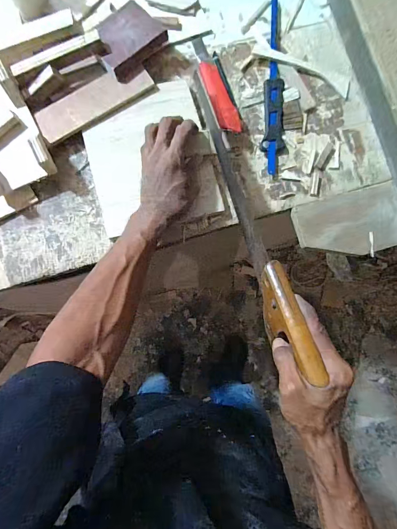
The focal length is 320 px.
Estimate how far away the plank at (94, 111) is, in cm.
45.3
